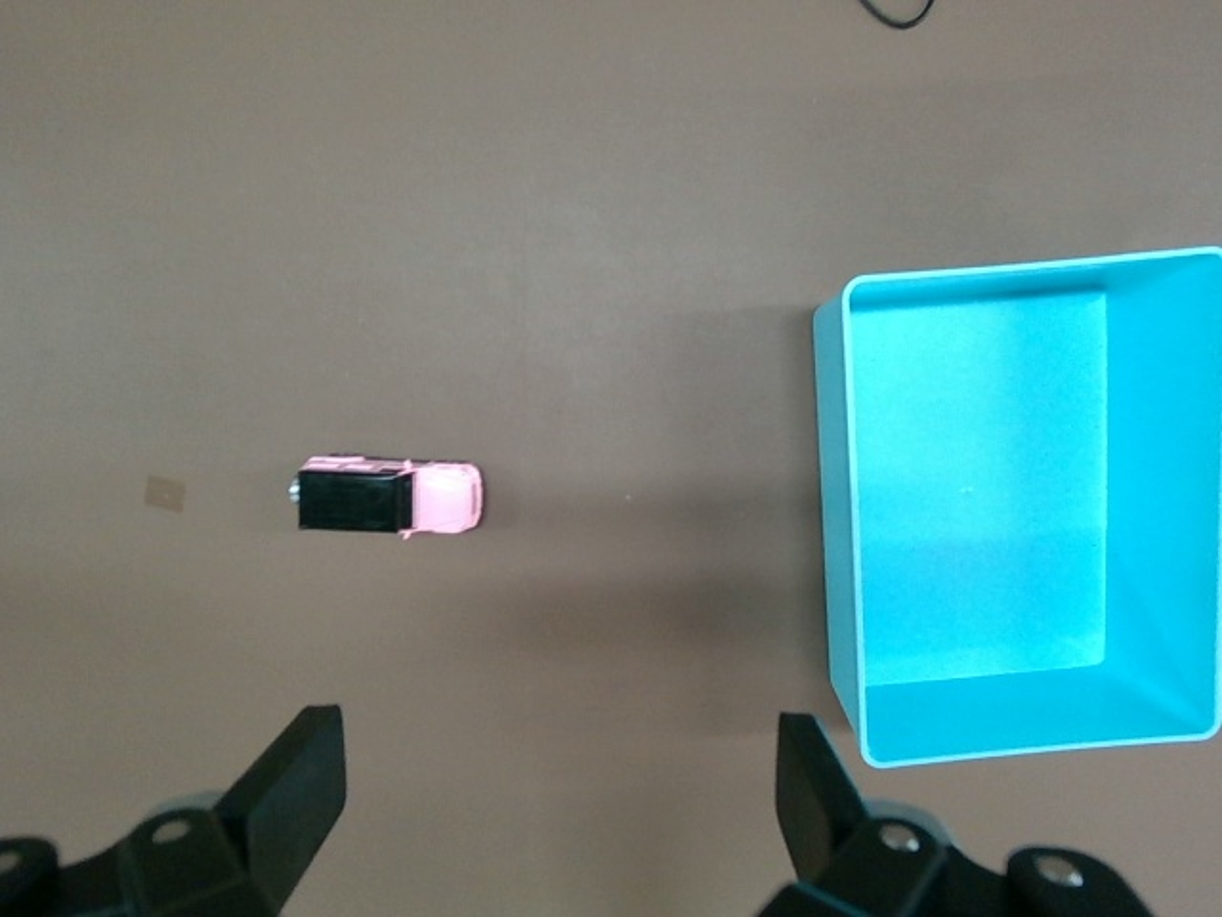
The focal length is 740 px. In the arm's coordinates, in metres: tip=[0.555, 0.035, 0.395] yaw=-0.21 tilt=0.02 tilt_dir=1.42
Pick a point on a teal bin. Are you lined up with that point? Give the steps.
Teal bin: pixel (833, 535)
Going straight down, the gripper lands at: (597, 489)
Gap right in the image ≈ 0.168 m
Gap up in the image ≈ -0.031 m
Image right, in the arm's axes = (cos(yaw), sin(yaw)) = (cos(-0.21), sin(-0.21)) = (0.978, -0.208)
Image up, in the arm's axes = (-sin(yaw), cos(yaw)) = (0.208, 0.978)
Move = gap right · image right + gap up · image up = 0.168 · (0.978, -0.208) + (-0.031) · (0.208, 0.978) = (0.158, -0.065) m
Target = tip + move = (0.555, 0.035) + (0.158, -0.065) = (0.713, -0.030) m
Distance to move = √(0.158² + (-0.065)²) = 0.171 m
Lined up (within 0.02 m)? 0.171 ≥ 0.02, so no
